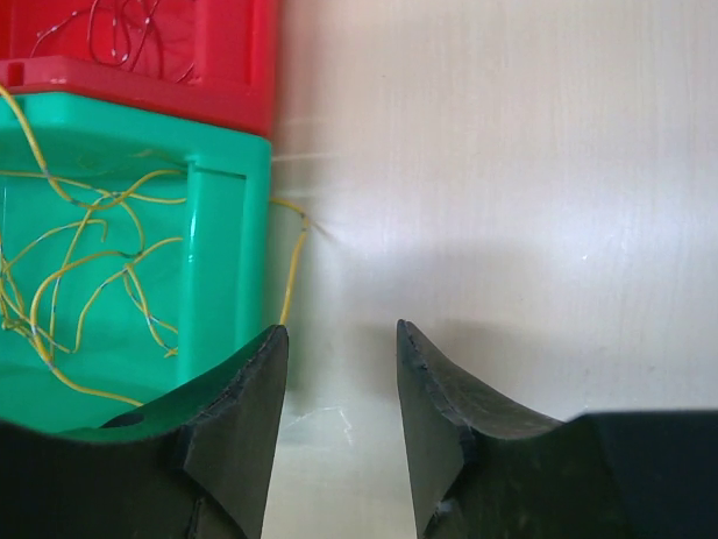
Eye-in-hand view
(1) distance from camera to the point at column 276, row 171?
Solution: It's roughly 19.6 cm from the lens.
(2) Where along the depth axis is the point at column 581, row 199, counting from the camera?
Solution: About 16.4 cm from the camera.
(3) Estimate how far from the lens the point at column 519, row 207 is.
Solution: The camera is 17.0 cm from the point at column 519, row 207.
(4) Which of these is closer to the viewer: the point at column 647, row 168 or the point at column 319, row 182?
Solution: Should be the point at column 647, row 168.
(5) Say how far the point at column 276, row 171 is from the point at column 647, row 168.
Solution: My estimate is 14.0 cm.
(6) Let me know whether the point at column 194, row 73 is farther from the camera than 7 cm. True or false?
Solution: true
